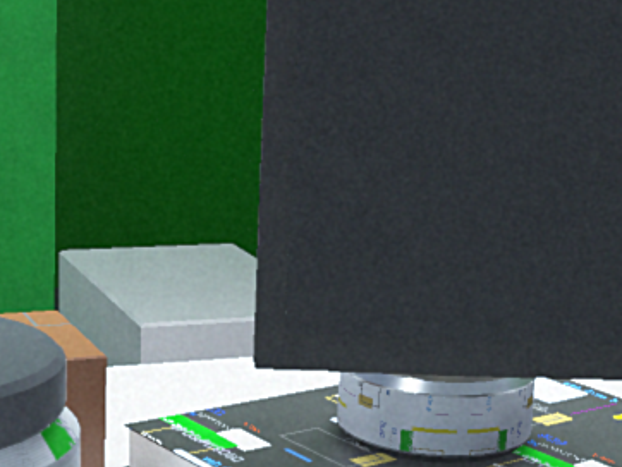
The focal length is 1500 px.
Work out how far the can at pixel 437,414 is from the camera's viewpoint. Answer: 61.6 centimeters
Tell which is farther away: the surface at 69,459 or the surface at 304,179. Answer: the surface at 304,179
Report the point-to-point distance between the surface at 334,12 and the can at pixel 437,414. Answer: 23.4 centimeters
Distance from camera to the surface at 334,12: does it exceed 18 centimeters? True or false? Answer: true
